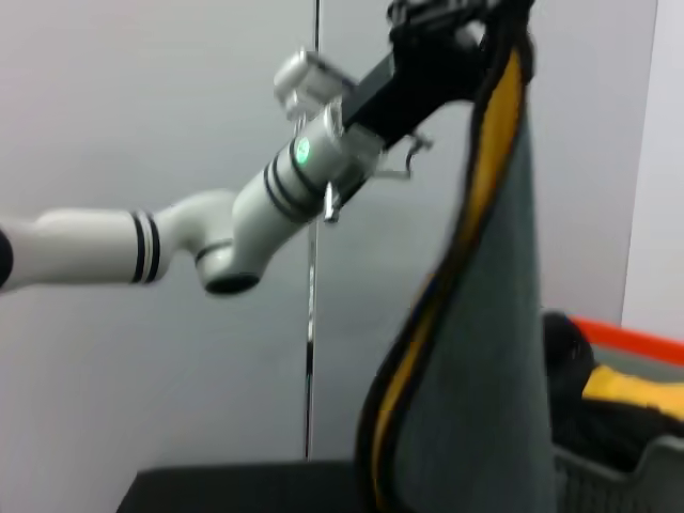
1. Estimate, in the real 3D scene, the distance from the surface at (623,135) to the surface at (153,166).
548 mm
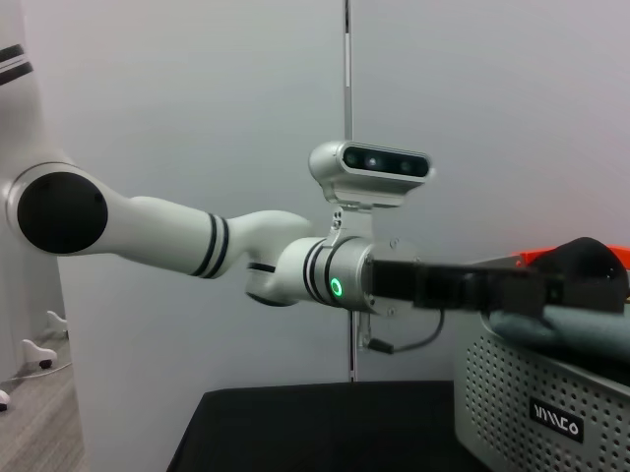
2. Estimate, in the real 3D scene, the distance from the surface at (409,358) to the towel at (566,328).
341 mm
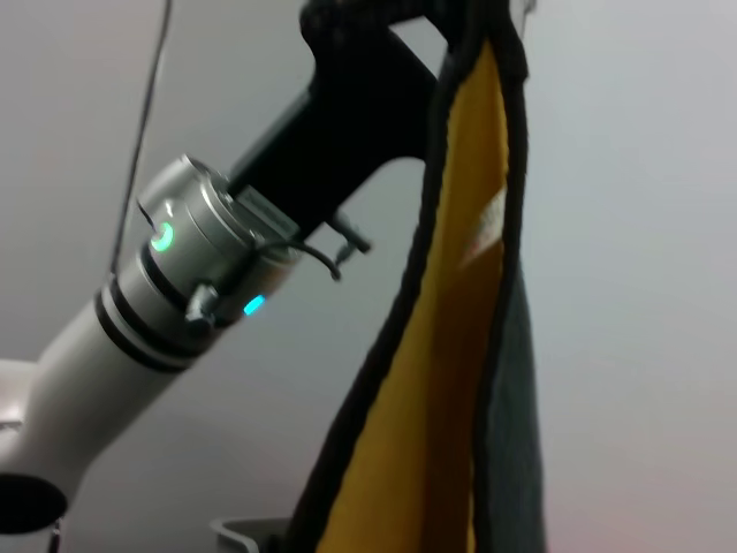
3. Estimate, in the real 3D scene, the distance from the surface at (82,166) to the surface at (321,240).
223 mm
